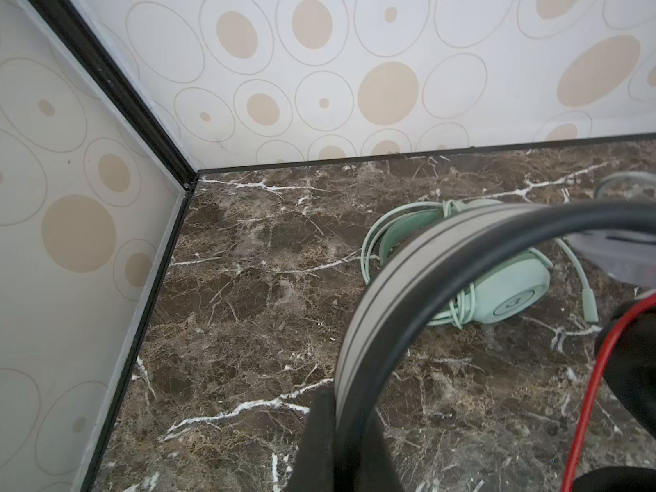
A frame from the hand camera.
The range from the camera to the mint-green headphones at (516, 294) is 291 mm.
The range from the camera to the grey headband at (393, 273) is 77 mm.
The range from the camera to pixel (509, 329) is 353 mm.
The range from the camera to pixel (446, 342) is 358 mm.
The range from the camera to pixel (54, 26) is 381 mm.
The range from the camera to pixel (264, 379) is 373 mm.
